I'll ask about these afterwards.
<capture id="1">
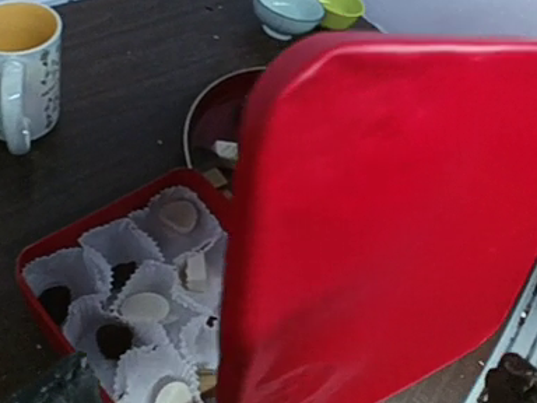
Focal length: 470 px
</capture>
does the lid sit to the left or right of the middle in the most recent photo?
Right.
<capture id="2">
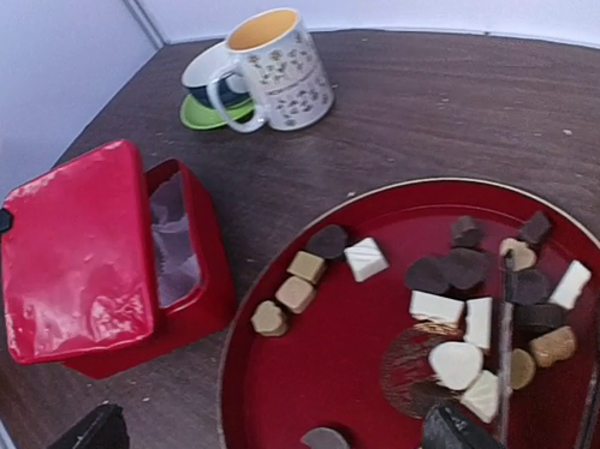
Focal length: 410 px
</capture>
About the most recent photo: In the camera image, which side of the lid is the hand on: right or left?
Right.
